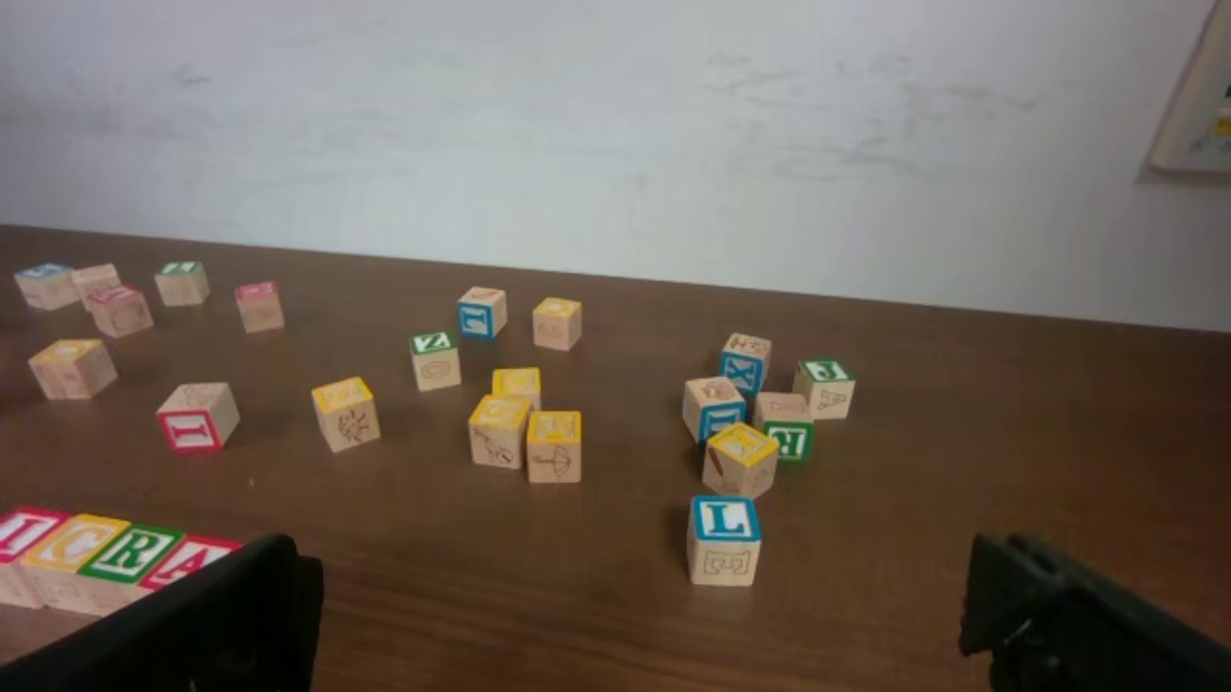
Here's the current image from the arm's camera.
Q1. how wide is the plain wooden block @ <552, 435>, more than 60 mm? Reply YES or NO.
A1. NO

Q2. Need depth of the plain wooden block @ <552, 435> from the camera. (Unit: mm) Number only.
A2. 359

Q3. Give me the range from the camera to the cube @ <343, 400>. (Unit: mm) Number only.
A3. 383

